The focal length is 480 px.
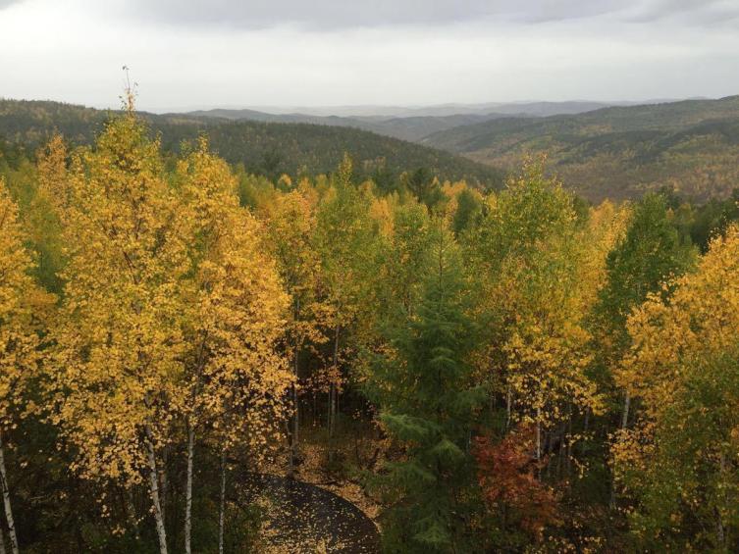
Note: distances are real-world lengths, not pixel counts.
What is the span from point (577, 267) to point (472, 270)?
5.55 meters

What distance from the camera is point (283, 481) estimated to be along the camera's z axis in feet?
95.3

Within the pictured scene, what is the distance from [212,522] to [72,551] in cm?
567

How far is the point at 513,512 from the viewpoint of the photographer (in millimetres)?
19663

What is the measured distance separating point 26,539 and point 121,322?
11355mm

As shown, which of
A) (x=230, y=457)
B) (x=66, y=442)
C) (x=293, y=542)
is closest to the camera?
(x=66, y=442)

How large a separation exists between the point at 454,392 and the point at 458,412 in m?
0.72

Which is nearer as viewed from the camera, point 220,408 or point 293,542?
point 220,408

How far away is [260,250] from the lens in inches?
1097

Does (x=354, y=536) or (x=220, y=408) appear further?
(x=354, y=536)

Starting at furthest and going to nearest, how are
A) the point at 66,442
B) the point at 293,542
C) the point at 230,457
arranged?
the point at 230,457 > the point at 293,542 > the point at 66,442

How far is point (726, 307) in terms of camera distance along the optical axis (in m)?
17.1

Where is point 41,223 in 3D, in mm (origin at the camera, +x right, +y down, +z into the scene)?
(-23312, -3836, 34036)

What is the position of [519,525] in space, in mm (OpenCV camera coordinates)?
(6409, 10602, 20460)

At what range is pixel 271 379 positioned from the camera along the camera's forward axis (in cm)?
1776

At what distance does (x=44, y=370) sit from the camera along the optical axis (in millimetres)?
15667

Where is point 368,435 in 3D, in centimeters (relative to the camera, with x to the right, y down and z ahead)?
(-7, 1119, 3372)

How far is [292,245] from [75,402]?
15.1 m

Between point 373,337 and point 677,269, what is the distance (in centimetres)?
1751

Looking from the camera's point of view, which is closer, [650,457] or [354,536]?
[650,457]

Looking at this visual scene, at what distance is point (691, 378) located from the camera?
13784mm

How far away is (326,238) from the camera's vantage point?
30.8 metres

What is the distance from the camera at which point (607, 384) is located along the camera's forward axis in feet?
80.6
